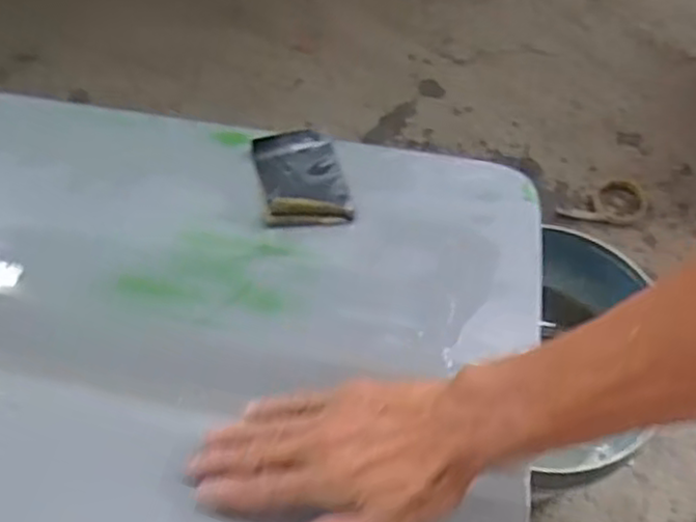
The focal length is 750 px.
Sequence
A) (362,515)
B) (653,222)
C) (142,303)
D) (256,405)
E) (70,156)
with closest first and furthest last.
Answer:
(362,515)
(256,405)
(142,303)
(70,156)
(653,222)

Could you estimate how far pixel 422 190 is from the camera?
0.606 meters

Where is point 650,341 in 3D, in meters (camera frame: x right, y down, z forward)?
(0.141, 0.038, 0.352)

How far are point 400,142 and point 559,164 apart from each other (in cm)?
28.1

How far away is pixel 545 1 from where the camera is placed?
1467mm

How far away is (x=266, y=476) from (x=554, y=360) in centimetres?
18.8

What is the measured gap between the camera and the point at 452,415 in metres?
0.432

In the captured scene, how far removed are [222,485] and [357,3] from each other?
4.016 ft

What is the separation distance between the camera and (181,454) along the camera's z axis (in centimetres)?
50.1

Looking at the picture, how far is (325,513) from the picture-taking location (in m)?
0.448

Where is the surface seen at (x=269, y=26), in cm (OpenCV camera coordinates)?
(-15.1, -44.9, 142.7)

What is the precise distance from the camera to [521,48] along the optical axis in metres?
1.436

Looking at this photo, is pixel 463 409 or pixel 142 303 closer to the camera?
pixel 463 409

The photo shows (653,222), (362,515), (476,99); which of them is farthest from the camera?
(476,99)

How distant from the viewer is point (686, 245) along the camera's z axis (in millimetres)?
1216

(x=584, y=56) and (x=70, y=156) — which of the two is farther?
(x=584, y=56)

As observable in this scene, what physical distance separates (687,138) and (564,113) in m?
0.216

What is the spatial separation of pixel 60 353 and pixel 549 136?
3.392 feet

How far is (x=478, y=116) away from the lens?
1.369m

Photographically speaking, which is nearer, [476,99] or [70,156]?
[70,156]

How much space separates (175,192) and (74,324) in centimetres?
13.9

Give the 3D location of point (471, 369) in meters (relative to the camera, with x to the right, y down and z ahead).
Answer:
(0.073, 0.065, 0.445)

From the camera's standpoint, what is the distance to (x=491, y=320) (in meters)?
0.532
